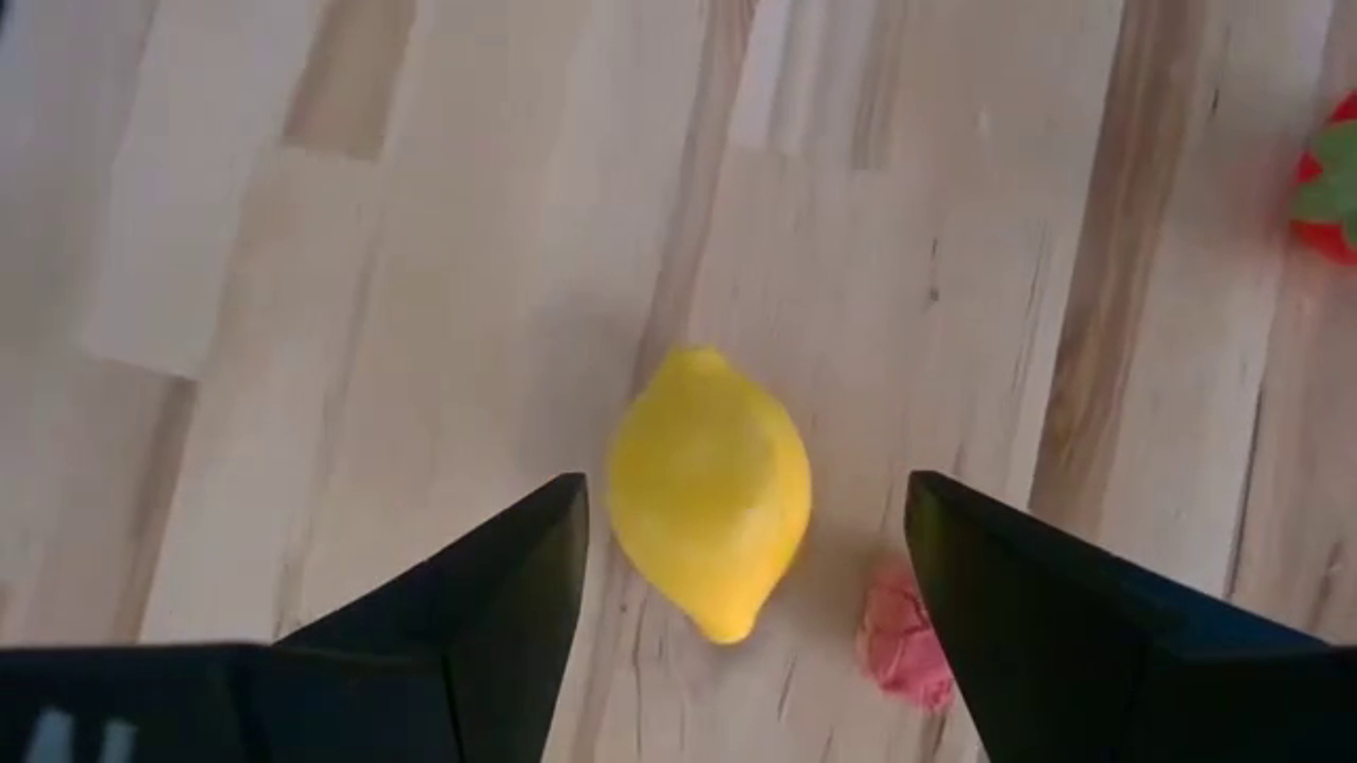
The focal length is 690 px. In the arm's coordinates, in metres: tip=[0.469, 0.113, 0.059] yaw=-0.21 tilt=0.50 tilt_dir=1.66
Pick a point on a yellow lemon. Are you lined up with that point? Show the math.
Yellow lemon: pixel (711, 492)
Spot straight below the gripper: (763, 496)
Error right in the picture ≈ -0.010 m
Error up in the picture ≈ 0.001 m
Picture right, in the arm's axes = (cos(yaw), sin(yaw)) = (cos(-0.21), sin(-0.21)) = (0.978, -0.208)
Picture up, in the arm's axes = (-sin(yaw), cos(yaw)) = (0.208, 0.978)
Move = error right · picture right + error up · picture up = -0.010 · (0.978, -0.208) + 0.001 · (0.208, 0.978) = (-0.010, 0.003) m
Goal = tip + move = (0.469, 0.113) + (-0.010, 0.003) = (0.459, 0.116) m
Distance to move = √((-0.010)² + 0.003²) = 0.010 m
Lined up (within 0.02 m)? 0.010 < 0.02, so yes
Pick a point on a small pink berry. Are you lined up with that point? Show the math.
Small pink berry: pixel (908, 634)
Spot straight below the gripper: (763, 496)
Error right in the picture ≈ 0.029 m
Error up in the picture ≈ -0.029 m
Picture right, in the arm's axes = (cos(yaw), sin(yaw)) = (cos(-0.21), sin(-0.21)) = (0.978, -0.208)
Picture up, in the arm's axes = (-sin(yaw), cos(yaw)) = (0.208, 0.978)
Move = error right · picture right + error up · picture up = 0.029 · (0.978, -0.208) + (-0.029) · (0.208, 0.978) = (0.022, -0.034) m
Goal = tip + move = (0.469, 0.113) + (0.022, -0.034) = (0.491, 0.079) m
Distance to move = √(0.022² + (-0.034)²) = 0.040 m
Lined up (within 0.02 m)? 0.040 ≥ 0.02, so no
